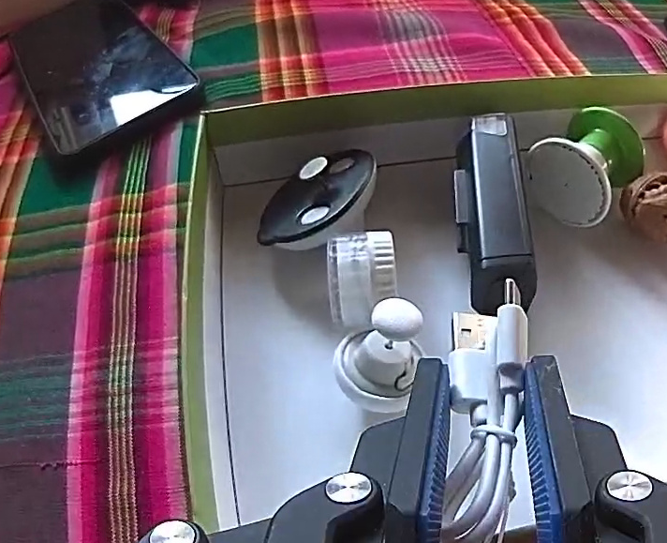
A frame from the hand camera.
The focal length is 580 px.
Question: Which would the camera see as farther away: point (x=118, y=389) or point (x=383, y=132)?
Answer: point (x=383, y=132)

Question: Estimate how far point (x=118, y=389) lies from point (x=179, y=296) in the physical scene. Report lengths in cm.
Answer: 3.7 cm

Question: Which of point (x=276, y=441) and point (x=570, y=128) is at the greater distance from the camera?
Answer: point (x=570, y=128)

